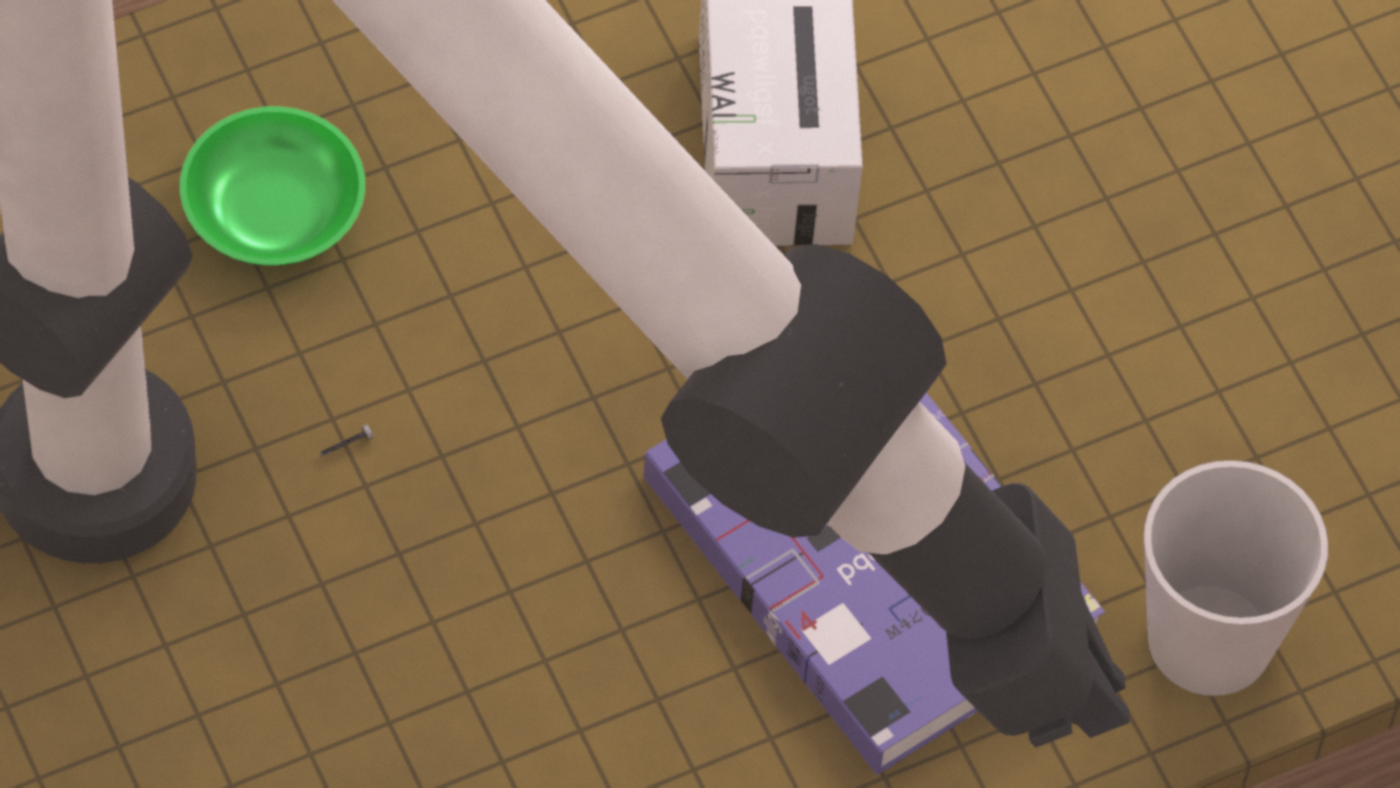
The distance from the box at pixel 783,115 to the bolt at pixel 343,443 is 26 centimeters.
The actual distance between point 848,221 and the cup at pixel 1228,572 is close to 25 centimeters.
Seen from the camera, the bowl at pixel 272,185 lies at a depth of 273 centimeters.
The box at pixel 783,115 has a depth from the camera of 268 centimeters.
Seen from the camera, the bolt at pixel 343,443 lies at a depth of 266 centimeters.
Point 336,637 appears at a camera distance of 262 centimeters.
